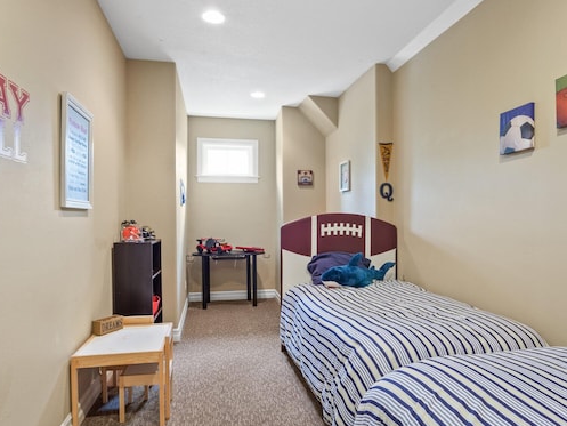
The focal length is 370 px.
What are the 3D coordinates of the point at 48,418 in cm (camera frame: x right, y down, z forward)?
(-106, 93, 176)

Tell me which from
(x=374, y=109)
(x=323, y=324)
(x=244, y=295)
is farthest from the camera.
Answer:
(x=244, y=295)

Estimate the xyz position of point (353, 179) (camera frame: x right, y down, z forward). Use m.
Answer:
(0.77, -0.36, 4.06)

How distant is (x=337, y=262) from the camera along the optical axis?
3241 millimetres

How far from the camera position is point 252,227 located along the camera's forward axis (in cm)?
547

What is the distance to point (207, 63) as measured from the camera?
3536 mm

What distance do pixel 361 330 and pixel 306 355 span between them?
656 millimetres

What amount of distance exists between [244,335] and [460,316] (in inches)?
90.8

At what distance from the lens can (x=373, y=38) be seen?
2.98 metres

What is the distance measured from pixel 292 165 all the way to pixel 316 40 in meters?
2.06

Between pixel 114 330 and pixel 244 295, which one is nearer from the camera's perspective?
pixel 114 330

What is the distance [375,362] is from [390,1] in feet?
7.39

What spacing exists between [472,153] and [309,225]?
5.09 feet

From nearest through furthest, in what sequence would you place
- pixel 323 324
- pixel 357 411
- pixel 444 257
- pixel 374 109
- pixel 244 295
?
pixel 357 411 → pixel 323 324 → pixel 444 257 → pixel 374 109 → pixel 244 295

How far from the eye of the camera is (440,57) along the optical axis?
2.74 m

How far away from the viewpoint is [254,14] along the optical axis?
266 centimetres

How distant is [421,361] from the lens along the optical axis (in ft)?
4.75

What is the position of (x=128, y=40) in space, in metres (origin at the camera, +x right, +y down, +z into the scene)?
(-1.22, -1.37, 3.10)

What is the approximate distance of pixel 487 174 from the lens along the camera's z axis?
2262 millimetres

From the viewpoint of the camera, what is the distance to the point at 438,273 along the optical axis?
9.09 feet

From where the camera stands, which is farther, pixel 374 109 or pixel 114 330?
pixel 374 109

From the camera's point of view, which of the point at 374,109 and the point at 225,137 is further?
the point at 225,137

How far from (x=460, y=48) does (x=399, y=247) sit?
5.51 ft
